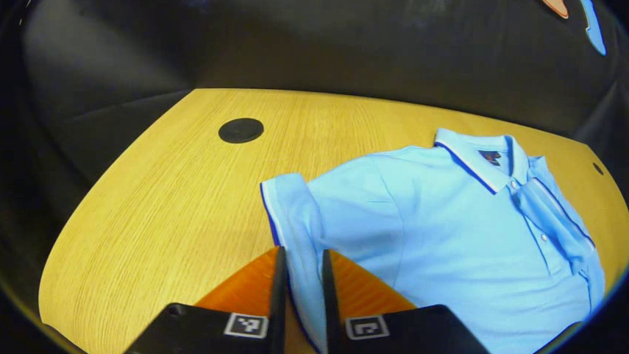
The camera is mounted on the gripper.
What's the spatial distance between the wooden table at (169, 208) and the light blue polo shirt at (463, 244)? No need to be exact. Roughly 0.25 m.
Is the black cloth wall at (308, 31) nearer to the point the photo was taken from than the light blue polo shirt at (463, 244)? No.
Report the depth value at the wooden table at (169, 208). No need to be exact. Roughly 0.17 m.
